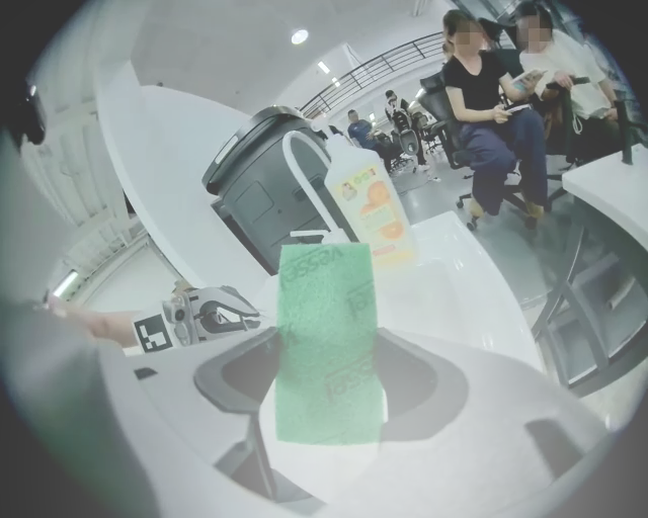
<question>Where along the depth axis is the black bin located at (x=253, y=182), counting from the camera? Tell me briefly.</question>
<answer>Roughly 21.0 inches.</answer>
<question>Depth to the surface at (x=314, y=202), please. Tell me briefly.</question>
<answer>Looks like 11.4 inches.</answer>
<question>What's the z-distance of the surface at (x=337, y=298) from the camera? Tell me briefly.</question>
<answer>I'd estimate 3.6 inches.</answer>
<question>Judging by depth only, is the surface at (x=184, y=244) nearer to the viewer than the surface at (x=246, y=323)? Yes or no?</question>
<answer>no</answer>
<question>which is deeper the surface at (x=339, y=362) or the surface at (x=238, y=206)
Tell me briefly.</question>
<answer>The surface at (x=238, y=206), by depth.</answer>
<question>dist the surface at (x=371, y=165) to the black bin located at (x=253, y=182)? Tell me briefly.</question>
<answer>approx 19.8 inches</answer>
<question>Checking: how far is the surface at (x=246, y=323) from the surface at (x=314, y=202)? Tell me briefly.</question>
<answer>Roughly 9.6 inches in a straight line.</answer>
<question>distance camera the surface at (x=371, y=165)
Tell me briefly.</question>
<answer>It's roughly 7.8 inches from the lens.</answer>
